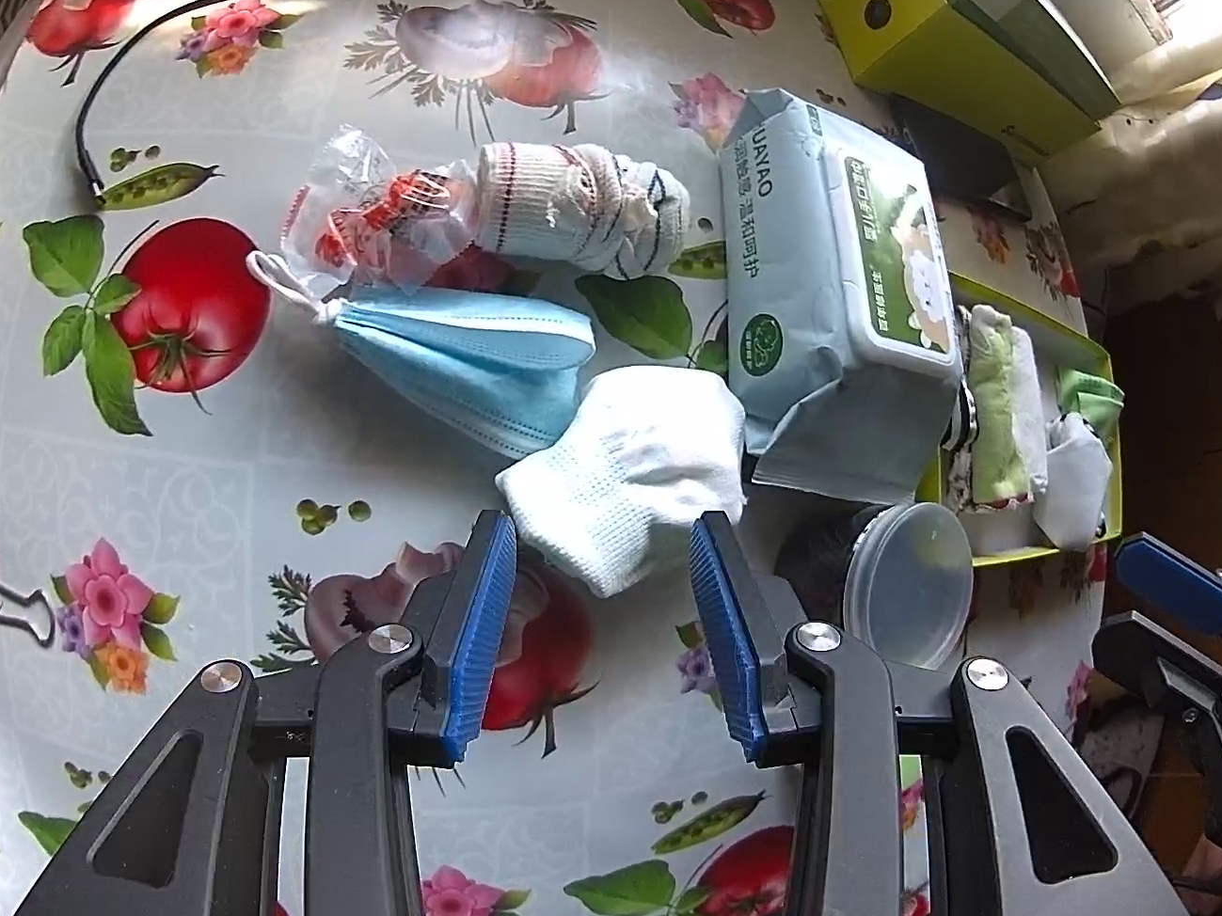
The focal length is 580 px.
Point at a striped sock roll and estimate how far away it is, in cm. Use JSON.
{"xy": [583, 207], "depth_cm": 18.9}
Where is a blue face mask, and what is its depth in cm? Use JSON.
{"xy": [475, 357], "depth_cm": 18.3}
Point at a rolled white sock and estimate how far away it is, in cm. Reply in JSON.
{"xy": [635, 470], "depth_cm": 17.6}
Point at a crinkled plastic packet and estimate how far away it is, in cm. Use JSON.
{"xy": [362, 212], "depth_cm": 17.8}
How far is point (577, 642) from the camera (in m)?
0.198
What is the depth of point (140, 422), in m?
0.159
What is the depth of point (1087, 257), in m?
0.464
